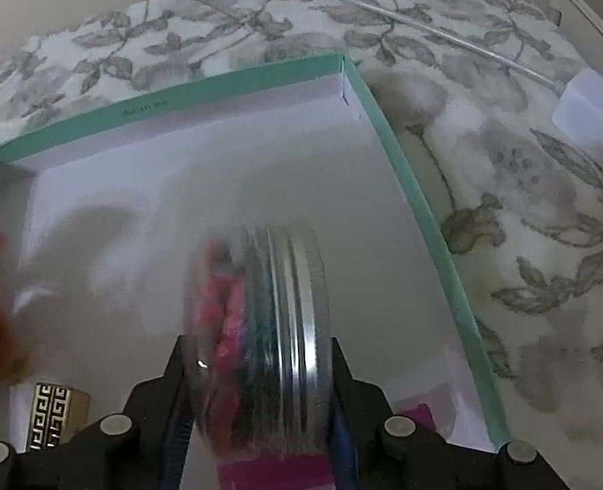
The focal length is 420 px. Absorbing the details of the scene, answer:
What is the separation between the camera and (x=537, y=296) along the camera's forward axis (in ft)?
0.568

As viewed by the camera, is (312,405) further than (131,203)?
No

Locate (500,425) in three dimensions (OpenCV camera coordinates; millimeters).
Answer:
(71, 62, 123)

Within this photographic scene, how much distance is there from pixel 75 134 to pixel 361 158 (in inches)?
6.41

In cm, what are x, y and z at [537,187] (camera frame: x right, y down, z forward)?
(13.2, -3.1, 20.2)

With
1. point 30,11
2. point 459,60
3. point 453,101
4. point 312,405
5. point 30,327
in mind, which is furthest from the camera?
point 30,11

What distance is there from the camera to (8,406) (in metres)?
0.151

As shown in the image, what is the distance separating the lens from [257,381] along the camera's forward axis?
0.081m

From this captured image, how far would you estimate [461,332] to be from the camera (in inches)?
5.78

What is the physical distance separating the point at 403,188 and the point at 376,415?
116 mm

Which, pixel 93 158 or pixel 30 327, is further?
pixel 93 158

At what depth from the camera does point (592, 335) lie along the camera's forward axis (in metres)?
0.161

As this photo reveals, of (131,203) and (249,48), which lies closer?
(131,203)

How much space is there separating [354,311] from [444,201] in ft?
0.245

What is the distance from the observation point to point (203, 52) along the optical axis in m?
0.268

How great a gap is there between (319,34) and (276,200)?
15.0 centimetres

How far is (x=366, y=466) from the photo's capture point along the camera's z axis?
0.072m

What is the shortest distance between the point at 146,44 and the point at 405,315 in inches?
10.69

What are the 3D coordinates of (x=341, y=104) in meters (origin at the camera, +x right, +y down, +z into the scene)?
(0.024, -0.080, 0.228)

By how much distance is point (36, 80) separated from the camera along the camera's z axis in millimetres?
275

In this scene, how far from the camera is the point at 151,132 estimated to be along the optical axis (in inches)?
8.73

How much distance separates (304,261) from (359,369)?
8.8 cm

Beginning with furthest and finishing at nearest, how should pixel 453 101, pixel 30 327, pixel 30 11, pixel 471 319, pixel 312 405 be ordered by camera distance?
pixel 30 11
pixel 453 101
pixel 30 327
pixel 471 319
pixel 312 405
